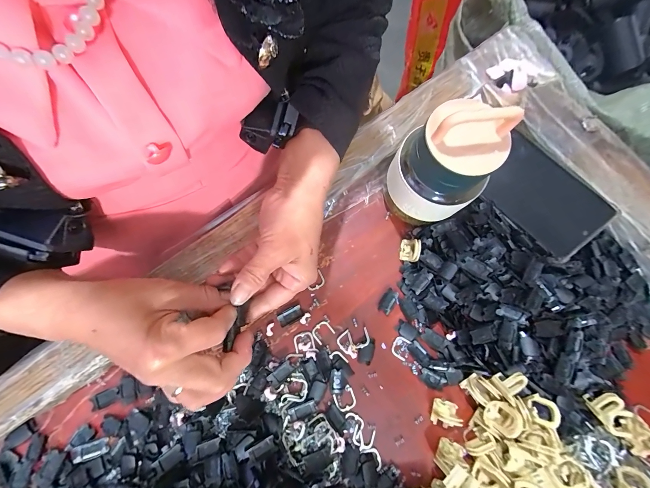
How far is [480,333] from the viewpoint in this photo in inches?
10.02

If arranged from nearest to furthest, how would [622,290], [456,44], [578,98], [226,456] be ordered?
[226,456] → [622,290] → [578,98] → [456,44]

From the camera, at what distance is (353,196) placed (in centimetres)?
30.7

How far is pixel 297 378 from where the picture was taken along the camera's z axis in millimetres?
266

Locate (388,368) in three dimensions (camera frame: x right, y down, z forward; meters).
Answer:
(0.059, 0.115, 0.271)

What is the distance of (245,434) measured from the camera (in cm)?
23.8

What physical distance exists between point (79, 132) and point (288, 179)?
0.131 meters

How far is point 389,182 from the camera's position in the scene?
27.2cm

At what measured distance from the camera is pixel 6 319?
0.188 meters

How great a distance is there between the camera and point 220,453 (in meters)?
0.234

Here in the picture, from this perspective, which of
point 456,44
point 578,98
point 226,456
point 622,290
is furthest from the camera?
point 456,44

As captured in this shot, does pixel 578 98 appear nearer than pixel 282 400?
No

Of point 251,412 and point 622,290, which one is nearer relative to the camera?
point 251,412

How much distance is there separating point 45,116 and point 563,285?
37.9 cm

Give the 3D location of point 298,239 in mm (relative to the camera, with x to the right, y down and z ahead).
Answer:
(-20, -3, 222)

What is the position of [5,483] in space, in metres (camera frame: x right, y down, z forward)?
(-0.260, 0.195, 0.237)

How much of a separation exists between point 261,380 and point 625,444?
322 millimetres

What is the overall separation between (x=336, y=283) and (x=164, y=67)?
0.693 feet

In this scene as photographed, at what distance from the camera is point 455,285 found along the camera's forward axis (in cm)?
26.8

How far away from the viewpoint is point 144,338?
0.178m

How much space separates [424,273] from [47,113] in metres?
0.281

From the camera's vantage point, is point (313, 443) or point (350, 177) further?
point (350, 177)

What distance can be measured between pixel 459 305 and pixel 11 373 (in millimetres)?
389
